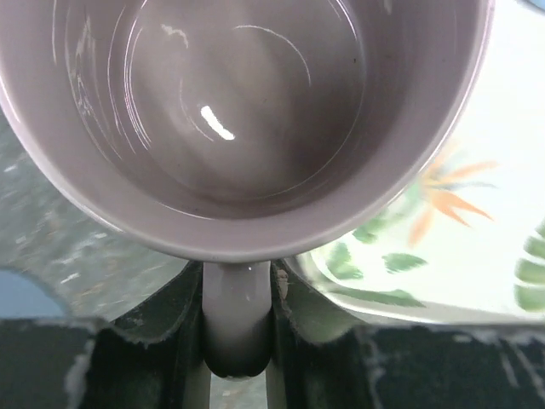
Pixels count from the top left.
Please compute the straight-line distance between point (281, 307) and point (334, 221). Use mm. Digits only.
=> 24
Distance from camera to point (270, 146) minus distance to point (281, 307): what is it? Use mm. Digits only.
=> 49
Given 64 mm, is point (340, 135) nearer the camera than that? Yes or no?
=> no
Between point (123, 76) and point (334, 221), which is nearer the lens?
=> point (334, 221)
